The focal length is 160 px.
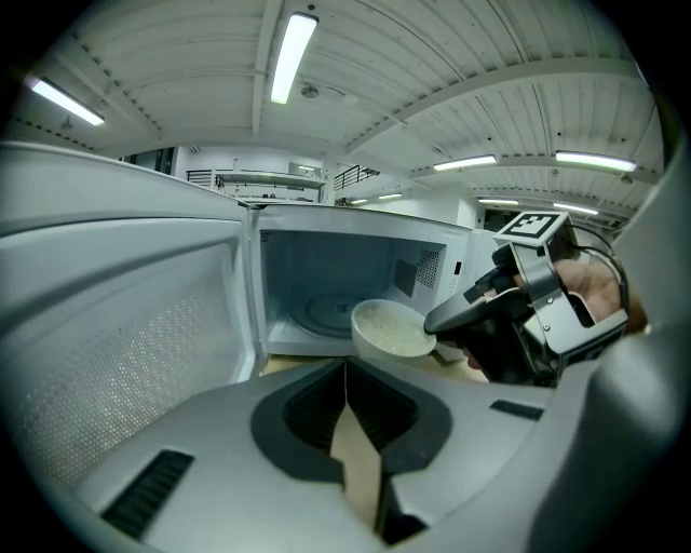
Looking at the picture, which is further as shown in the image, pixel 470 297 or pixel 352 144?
pixel 352 144

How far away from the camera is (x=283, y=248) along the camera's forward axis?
0.40 metres

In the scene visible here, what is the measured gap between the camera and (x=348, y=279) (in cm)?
50.6

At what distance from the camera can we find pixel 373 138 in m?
2.46

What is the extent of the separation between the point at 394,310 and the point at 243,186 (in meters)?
3.30

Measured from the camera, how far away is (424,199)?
15.828 feet

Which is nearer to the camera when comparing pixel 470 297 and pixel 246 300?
pixel 470 297

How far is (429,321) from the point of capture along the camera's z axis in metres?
0.17

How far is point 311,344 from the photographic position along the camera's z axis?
0.27 m

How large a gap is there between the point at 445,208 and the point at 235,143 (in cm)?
565.1

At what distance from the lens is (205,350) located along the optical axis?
106 millimetres

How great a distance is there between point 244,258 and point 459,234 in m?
0.32

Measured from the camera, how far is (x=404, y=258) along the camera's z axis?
0.39 metres

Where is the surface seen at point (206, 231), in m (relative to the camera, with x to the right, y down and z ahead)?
(-0.107, -0.035, 0.102)

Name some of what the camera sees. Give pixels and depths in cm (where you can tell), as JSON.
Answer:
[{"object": "white bowl", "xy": [389, 329]}, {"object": "open microwave", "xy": [325, 271], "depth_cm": 49.2}, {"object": "turntable", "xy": [319, 317], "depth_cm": 34.4}]

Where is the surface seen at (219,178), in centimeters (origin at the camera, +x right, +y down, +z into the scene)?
(-204.8, -160.6, 204.4)

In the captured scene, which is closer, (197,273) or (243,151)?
(197,273)

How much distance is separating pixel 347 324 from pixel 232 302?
0.22 m
